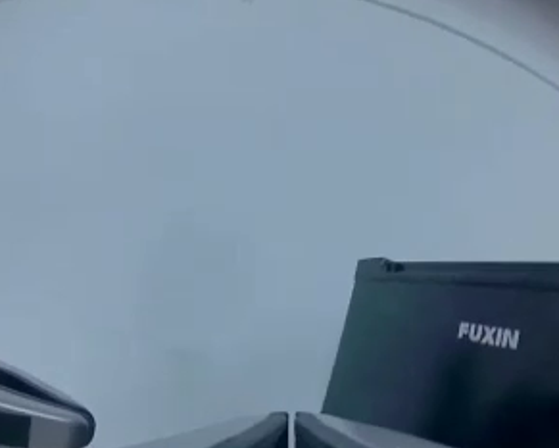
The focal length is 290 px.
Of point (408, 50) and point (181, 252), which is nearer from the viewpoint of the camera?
point (181, 252)

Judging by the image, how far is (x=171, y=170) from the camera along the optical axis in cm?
70.3

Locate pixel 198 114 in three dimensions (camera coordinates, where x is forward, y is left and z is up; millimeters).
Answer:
(741, 209, 288)

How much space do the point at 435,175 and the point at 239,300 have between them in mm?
588

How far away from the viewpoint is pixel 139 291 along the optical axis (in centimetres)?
63.1

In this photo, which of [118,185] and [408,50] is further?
[408,50]

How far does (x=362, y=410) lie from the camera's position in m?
0.27

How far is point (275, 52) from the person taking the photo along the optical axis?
0.79 metres

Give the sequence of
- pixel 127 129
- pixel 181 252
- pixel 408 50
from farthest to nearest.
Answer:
pixel 408 50 > pixel 127 129 > pixel 181 252

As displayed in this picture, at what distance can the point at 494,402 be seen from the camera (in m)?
0.15

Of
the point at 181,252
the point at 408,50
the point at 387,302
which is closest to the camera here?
the point at 387,302

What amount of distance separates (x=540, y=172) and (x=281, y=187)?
81.7cm

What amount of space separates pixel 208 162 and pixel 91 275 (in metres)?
0.40

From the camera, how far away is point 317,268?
2.125 feet

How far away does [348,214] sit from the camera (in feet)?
2.23

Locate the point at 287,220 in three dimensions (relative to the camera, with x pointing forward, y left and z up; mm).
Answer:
(674, -18, 9)

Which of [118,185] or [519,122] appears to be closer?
[118,185]

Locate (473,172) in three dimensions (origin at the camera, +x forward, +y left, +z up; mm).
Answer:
(717, -532, 159)

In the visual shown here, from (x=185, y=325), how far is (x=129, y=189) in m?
0.36

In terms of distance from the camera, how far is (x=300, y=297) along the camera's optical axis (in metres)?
0.63

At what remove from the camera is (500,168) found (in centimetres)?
72.4

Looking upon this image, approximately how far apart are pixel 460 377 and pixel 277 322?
0.47m

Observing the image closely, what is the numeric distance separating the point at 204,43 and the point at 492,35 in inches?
39.74
